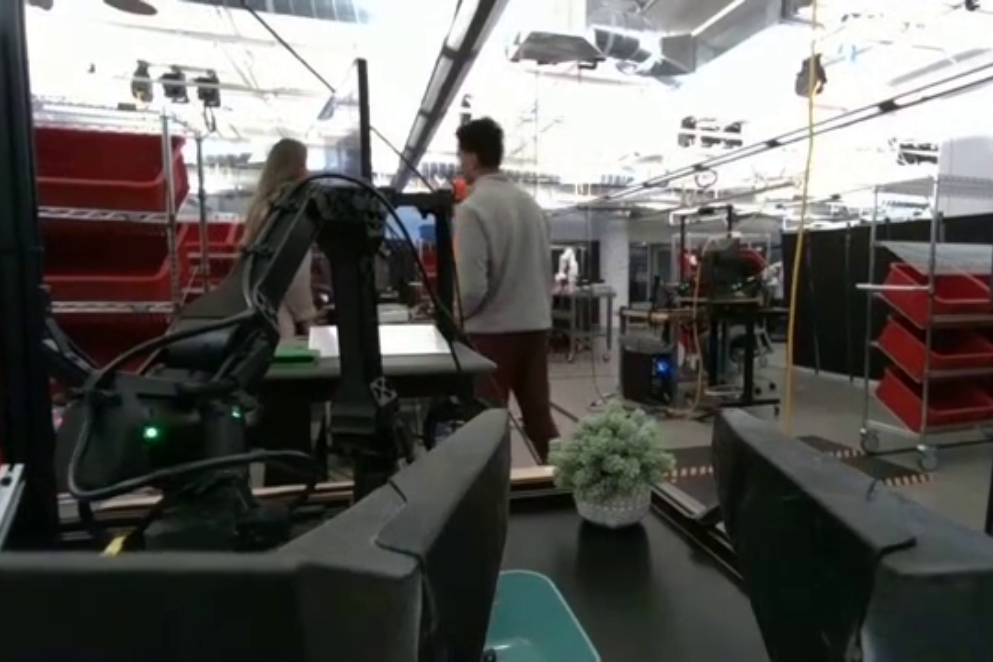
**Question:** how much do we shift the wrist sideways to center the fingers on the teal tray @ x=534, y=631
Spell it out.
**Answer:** one inch to the left

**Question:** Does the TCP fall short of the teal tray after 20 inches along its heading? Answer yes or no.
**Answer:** no

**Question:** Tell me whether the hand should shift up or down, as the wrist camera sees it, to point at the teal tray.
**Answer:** down

